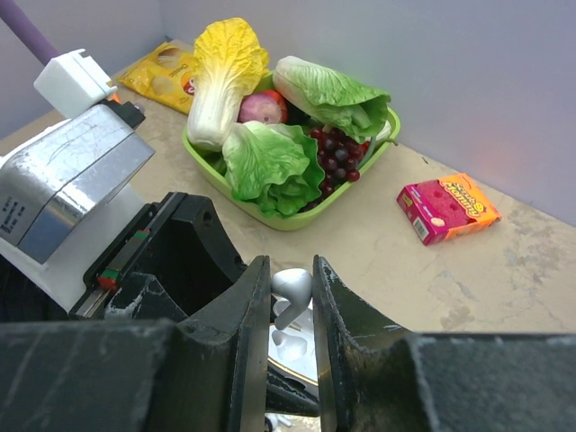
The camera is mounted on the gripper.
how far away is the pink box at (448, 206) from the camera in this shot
Estimated at 608 mm.
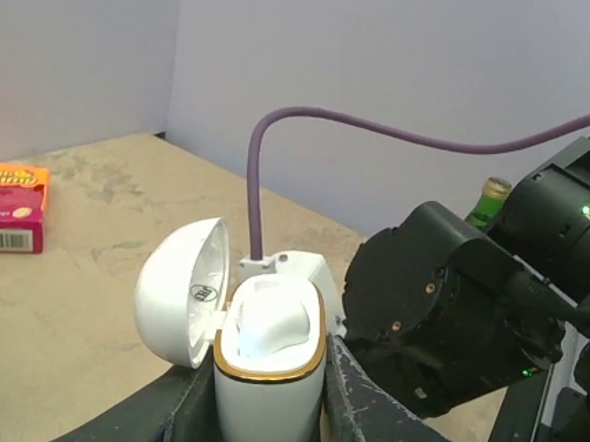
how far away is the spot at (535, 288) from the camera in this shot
Estimated at 247 mm.
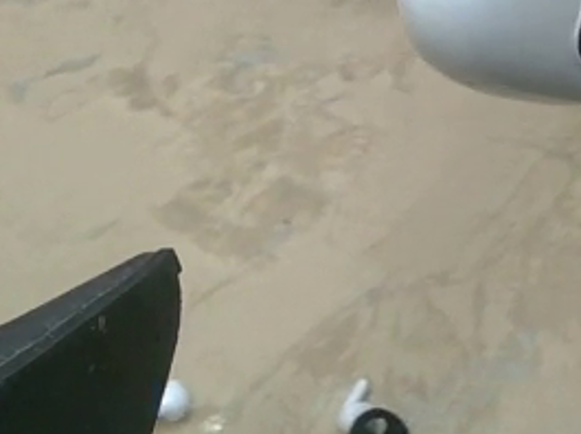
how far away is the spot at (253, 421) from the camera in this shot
Estimated at 395 mm.
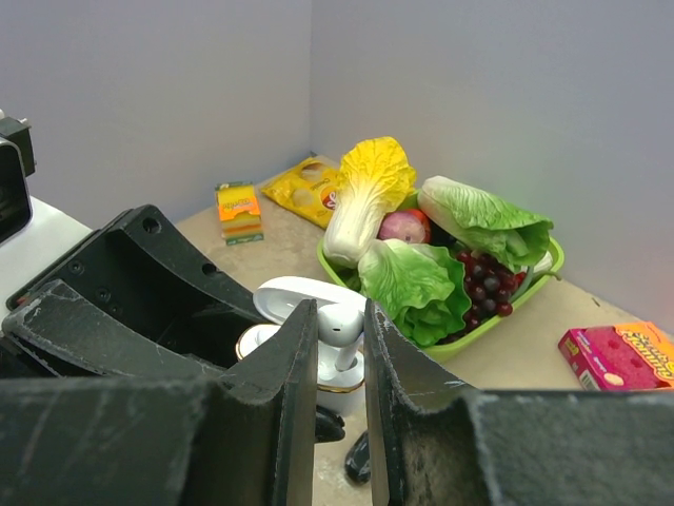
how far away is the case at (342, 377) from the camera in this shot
Estimated at 164 mm.
